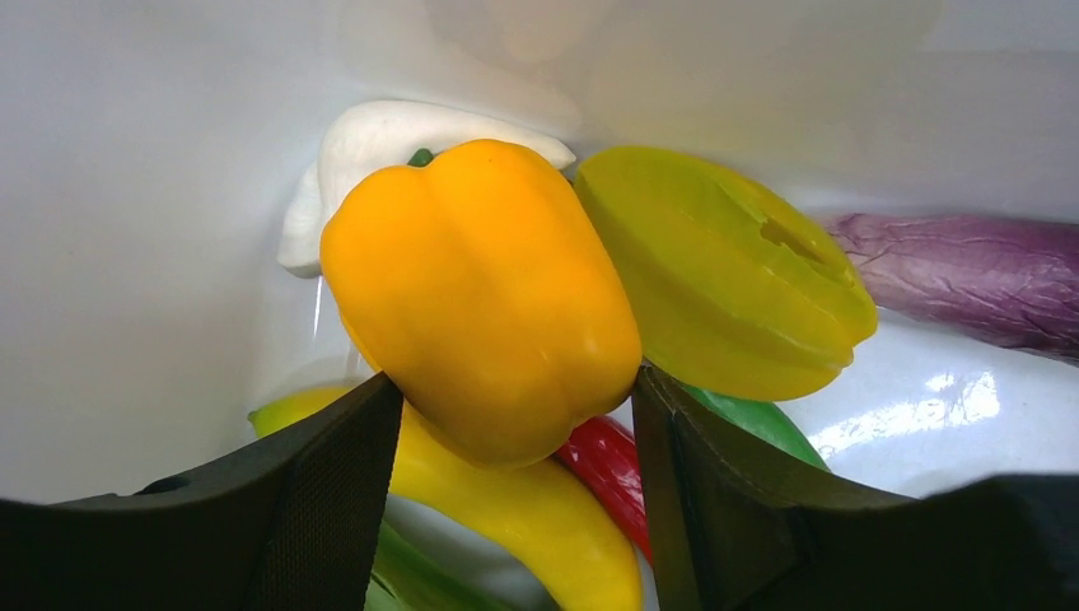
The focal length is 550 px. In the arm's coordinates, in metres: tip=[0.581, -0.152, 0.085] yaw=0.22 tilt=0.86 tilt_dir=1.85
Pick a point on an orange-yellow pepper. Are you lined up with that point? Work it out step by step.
Orange-yellow pepper: pixel (470, 273)
Spot straight below the gripper: (517, 381)
Offset right in the picture ≈ -0.008 m
Offset up in the picture ≈ 0.027 m
Picture right, in the arm's axes = (cos(yaw), sin(yaw)) = (cos(0.22), sin(0.22)) = (0.976, 0.218)
Picture up, in the arm's axes = (-sin(yaw), cos(yaw)) = (-0.218, 0.976)
Move = offset right × picture right + offset up × picture up = -0.008 × (0.976, 0.218) + 0.027 × (-0.218, 0.976) = (-0.014, 0.025) m
Target = tip + move = (0.581, -0.152) + (-0.014, 0.025) = (0.567, -0.127) m
Distance to move = √((-0.014)² + 0.025²) = 0.029 m
Lined up (within 0.02 m)? 0.029 ≥ 0.02, so no
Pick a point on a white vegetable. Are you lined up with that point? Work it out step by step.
White vegetable: pixel (383, 127)
Spot straight below the gripper: (517, 381)
Offset right in the picture ≈ -0.047 m
Offset up in the picture ≈ 0.078 m
Picture right, in the arm's axes = (cos(yaw), sin(yaw)) = (cos(0.22), sin(0.22)) = (0.976, 0.218)
Picture up, in the arm's axes = (-sin(yaw), cos(yaw)) = (-0.218, 0.976)
Move = offset right × picture right + offset up × picture up = -0.047 × (0.976, 0.218) + 0.078 × (-0.218, 0.976) = (-0.063, 0.066) m
Target = tip + move = (0.581, -0.152) + (-0.063, 0.066) = (0.518, -0.086) m
Distance to move = √((-0.063)² + 0.066²) = 0.091 m
Lined up (within 0.02 m)? 0.091 ≥ 0.02, so no
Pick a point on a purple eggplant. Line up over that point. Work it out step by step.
Purple eggplant: pixel (976, 274)
Spot straight below the gripper: (517, 381)
Offset right in the picture ≈ 0.135 m
Offset up in the picture ≈ 0.029 m
Picture right, in the arm's axes = (cos(yaw), sin(yaw)) = (cos(0.22), sin(0.22)) = (0.976, 0.218)
Picture up, in the arm's axes = (-sin(yaw), cos(yaw)) = (-0.218, 0.976)
Move = offset right × picture right + offset up × picture up = 0.135 × (0.976, 0.218) + 0.029 × (-0.218, 0.976) = (0.125, 0.058) m
Target = tip + move = (0.581, -0.152) + (0.125, 0.058) = (0.706, -0.094) m
Distance to move = √(0.125² + 0.058²) = 0.138 m
Lined up already (within 0.02 m)? 0.138 ≥ 0.02, so no
